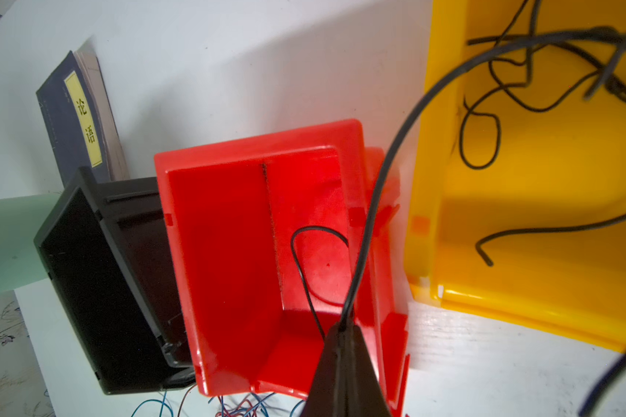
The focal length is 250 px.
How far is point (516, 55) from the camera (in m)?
0.129
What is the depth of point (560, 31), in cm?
12.1
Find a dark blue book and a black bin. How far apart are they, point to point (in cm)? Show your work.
Dark blue book: at (71, 95), depth ≈ 27.2 cm
Black bin: at (93, 285), depth ≈ 22.5 cm
Gap in the image plane ≈ 19.3 cm
Depth gap = 27.2 - 22.5 = 4.7 cm
Total distance = sqrt(gap in the image plane^2 + depth gap^2) = sqrt(19.3^2 + 4.7^2) = 19.9 cm
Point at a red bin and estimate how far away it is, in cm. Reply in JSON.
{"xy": [245, 190], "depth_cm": 18.1}
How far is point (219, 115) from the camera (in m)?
0.214
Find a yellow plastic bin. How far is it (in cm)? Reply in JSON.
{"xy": [583, 163], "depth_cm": 12.6}
